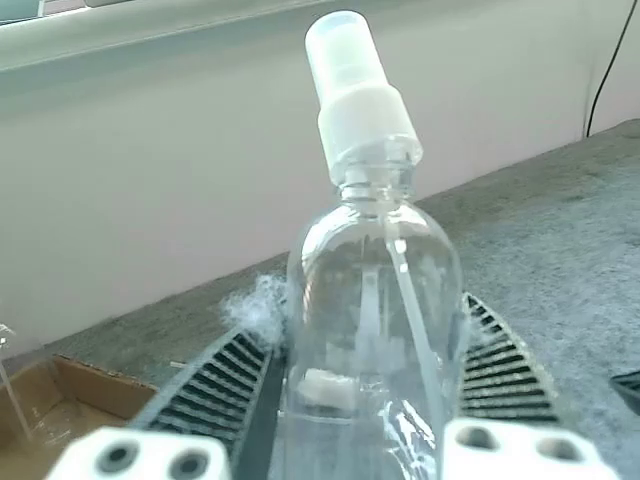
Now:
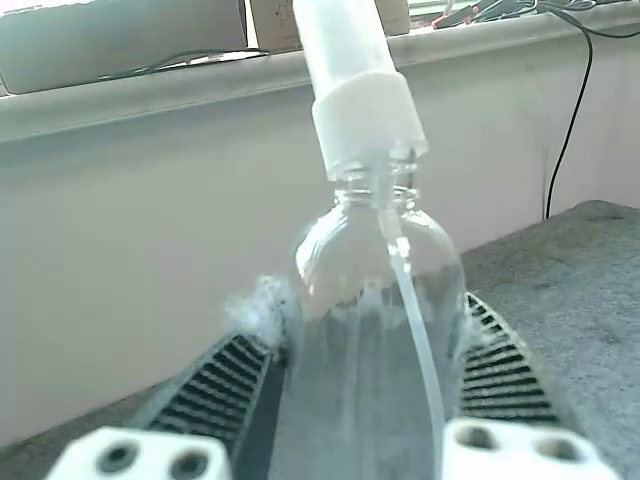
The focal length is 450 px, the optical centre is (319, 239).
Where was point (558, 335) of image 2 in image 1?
[586, 239]
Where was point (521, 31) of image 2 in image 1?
out of view
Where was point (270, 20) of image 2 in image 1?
out of view
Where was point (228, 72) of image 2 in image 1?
out of view
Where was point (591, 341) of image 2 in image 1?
[617, 243]
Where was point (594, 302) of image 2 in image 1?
[624, 211]
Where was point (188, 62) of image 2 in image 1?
out of view
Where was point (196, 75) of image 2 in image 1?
out of view
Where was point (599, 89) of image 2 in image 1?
out of view
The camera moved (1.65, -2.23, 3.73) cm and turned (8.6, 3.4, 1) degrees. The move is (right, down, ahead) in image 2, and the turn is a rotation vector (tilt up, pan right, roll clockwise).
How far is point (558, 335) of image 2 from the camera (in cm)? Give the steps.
Same point in image 1: (586, 239)
Lens distortion: small
With the camera's turn undone = (586, 239) rotated by (-8.6, -3.4, -1) degrees = (554, 302)
Parallax in y = 302 − 335 = -33 px
Pixels from centre = 302 − 239 = 63 px
Depth = (focal length × move down − pixels from centre × move ahead) / parallax = (450 × (-2.23) − 63 × 3.73) / (-33) = (-1003.5 − 234.99) / (-33) = -1238.49 / (-33) = 37.5 cm
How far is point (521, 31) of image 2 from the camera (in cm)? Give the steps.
Same point in image 1: out of view, so can't triangulate
Estimated depth ≈ 53.7 cm
